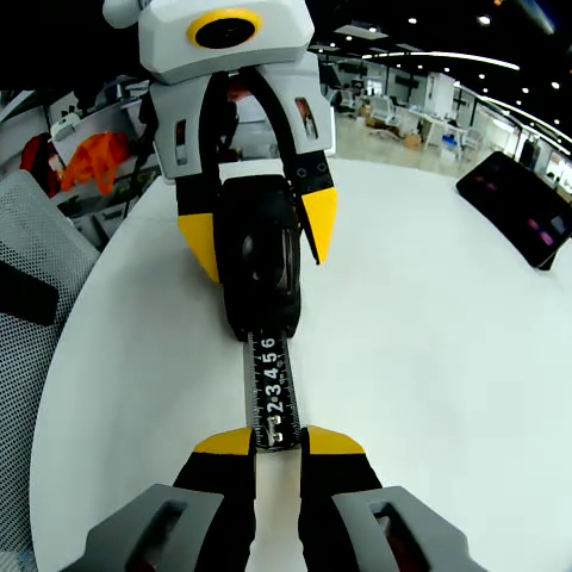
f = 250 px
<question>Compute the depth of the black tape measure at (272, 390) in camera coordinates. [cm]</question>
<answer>Approx. 13.1 cm</answer>
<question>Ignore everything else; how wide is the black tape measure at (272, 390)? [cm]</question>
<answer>Approx. 2.3 cm</answer>
